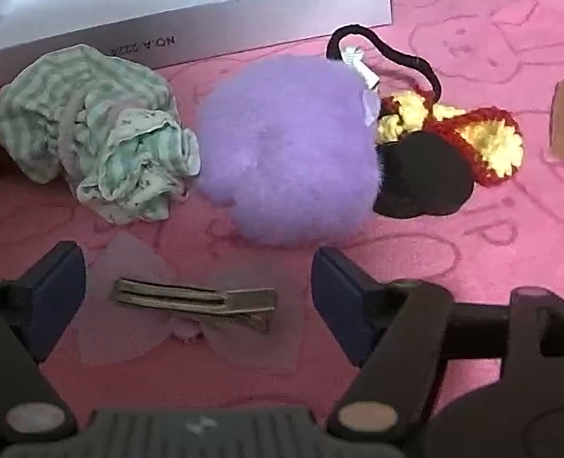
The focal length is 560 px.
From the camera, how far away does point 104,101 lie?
20.0 centimetres

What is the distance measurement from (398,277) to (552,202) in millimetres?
70

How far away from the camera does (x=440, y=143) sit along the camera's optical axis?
21.1 cm

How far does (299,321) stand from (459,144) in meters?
0.10

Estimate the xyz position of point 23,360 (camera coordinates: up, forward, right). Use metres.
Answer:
(-0.019, 0.069, -0.033)

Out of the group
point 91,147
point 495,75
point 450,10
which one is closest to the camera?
point 91,147

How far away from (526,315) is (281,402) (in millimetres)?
95

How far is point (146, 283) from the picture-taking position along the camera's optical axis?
19.2cm

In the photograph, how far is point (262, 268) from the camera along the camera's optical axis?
19.8cm

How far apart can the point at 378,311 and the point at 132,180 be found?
0.12 m

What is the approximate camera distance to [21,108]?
20.6 centimetres

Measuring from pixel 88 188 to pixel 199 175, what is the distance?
41mm

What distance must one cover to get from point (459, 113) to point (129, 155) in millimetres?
134

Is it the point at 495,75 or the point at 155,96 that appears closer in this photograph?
the point at 155,96

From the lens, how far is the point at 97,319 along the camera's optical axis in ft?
0.61

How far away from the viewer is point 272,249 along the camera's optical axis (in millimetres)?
204

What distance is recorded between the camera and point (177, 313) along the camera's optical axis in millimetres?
184

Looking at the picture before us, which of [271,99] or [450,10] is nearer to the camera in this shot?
[271,99]

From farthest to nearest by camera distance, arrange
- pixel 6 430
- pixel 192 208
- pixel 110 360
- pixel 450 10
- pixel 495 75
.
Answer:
pixel 450 10
pixel 495 75
pixel 192 208
pixel 110 360
pixel 6 430

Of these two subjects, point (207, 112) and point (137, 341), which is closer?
point (137, 341)

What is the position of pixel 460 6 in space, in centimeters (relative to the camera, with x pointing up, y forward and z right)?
(13.6, 33.2, 11.8)

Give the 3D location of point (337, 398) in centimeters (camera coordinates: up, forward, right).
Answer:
(-4.9, 16.0, 1.7)

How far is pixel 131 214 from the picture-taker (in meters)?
0.21
